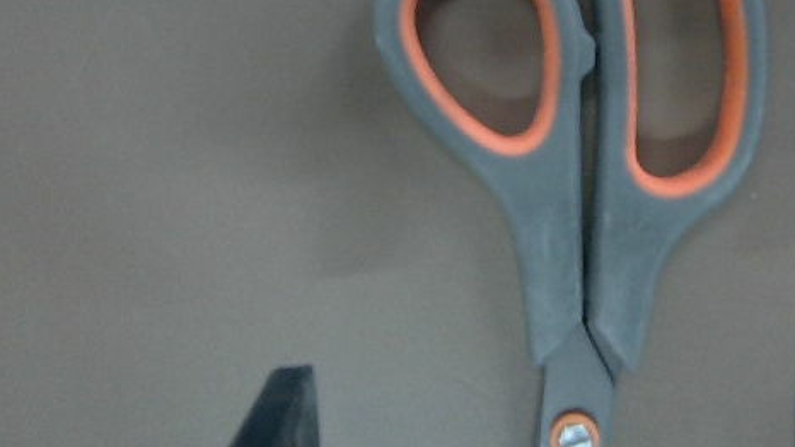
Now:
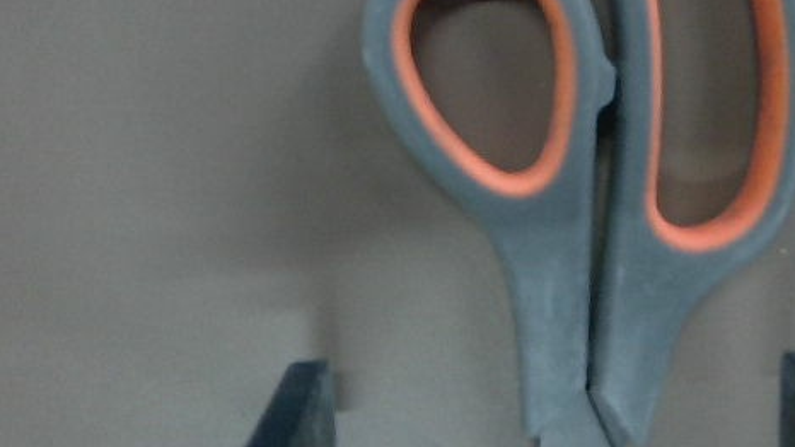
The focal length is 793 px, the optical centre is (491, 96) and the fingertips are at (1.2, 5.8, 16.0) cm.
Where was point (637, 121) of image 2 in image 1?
[615, 87]
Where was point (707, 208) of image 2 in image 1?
[681, 160]
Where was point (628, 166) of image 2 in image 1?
[610, 126]
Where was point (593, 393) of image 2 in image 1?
[589, 324]
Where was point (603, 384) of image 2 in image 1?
[597, 317]
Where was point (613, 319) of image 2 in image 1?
[603, 259]
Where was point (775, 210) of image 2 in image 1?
[741, 159]
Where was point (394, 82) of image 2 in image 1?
[403, 61]
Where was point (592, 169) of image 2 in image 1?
[578, 130]
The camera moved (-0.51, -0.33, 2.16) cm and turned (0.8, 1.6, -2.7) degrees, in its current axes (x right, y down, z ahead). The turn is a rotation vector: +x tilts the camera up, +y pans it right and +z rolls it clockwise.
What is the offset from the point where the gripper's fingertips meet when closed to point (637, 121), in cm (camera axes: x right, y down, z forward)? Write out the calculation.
In image 1: (615, 87)
Lens distortion: small
With the camera's turn undone = (615, 87) rotated by (-0.8, -1.6, 2.7) degrees = (592, 103)
Disparity in x = 592 - 637 = -45 px
Pixels from centre = 592 - 491 = 101 px
Depth = (focal length * move right - pixels from centre * move ahead) / disparity = (793 * (-0.51) - 101 * 2.16) / (-45) = (-404.43 - 218.16) / (-45) = -622.59 / (-45) = 13.8 cm
Right of the camera = (x - centre x) * depth / focal length = (637 - 491) * 13.8 / 793 = 2.5 cm
Down from the camera = (y - centre y) * depth / focal length = (121 - 96) * 13.8 / 793 = 0.4 cm
From the fingertips = (right, down, depth) - fingertips = (2.5, 0.4, 13.8) - (1.2, 5.8, 16.0) = (1.3, -5.4, -2.2) cm
Would closing now pinch that exact spot? no
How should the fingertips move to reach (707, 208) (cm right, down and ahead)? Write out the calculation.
In image 1: (681, 160)
Lens distortion: small
With the camera's turn undone = (681, 160) rotated by (-0.8, -1.6, 2.7) degrees = (655, 179)
Disparity in x = 655 - 707 = -52 px
Pixels from centre = 655 - 491 = 164 px
Depth = (focal length * move right - pixels from centre * move ahead) / disparity = (793 * (-0.51) - 164 * 2.16) / (-52) = (-404.43 - 354.24) / (-52) = -758.67 / (-52) = 14.6 cm
Right of the camera = (x - centre x) * depth / focal length = (707 - 491) * 14.6 / 793 = 4.0 cm
Down from the camera = (y - centre y) * depth / focal length = (208 - 96) * 14.6 / 793 = 2.1 cm
From the fingertips = (right, down, depth) - fingertips = (4.0, 2.1, 14.6) - (1.2, 5.8, 16.0) = (2.8, -3.7, -1.4) cm
Would closing now pinch that exact spot? no
